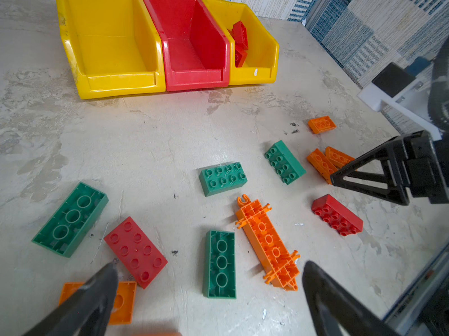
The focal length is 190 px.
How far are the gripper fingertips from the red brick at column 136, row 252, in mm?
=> About 135 mm
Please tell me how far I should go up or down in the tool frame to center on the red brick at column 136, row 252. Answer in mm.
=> 81 mm down
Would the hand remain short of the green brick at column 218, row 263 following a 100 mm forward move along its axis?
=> No
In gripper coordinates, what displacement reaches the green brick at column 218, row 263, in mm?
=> 12 mm to the right, 111 mm down, 86 mm forward
